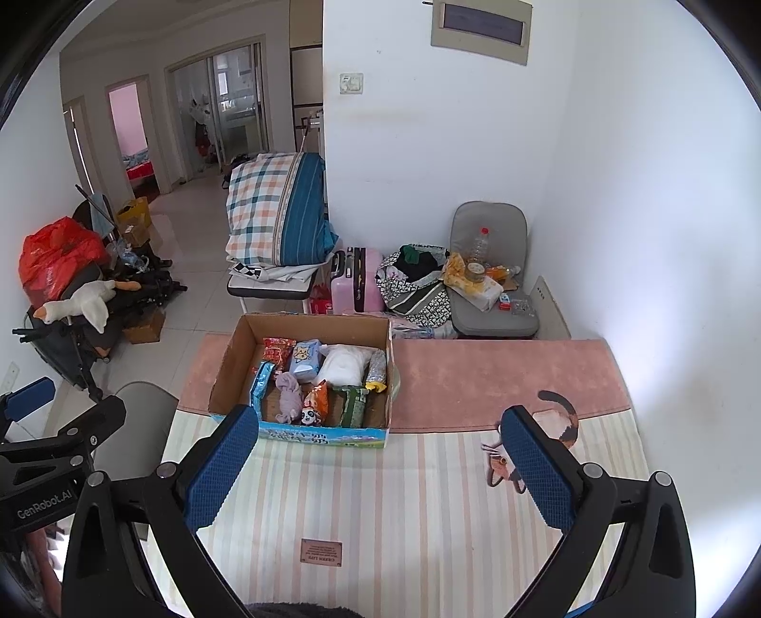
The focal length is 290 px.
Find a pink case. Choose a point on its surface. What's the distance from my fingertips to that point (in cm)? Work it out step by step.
Where the fingertips would meet: pixel (380, 403), depth: about 12.9 cm
Pink case: pixel (355, 293), depth: about 121.5 cm
Forward = object depth - fingertip depth = 121.5 - 12.9 = 108.6 cm
Right of the fingertips: about -9.3 cm
Down from the fingertips: about -16.1 cm
Distance = sqrt(forward^2 + right^2 + down^2) = sqrt(108.6^2 + (-9.3)^2 + (-16.1)^2) = 110.2 cm
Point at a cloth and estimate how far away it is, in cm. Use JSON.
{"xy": [276, 207], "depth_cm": 116.1}
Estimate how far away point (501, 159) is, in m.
1.007
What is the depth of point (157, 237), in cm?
239.6
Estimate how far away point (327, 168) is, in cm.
109.7
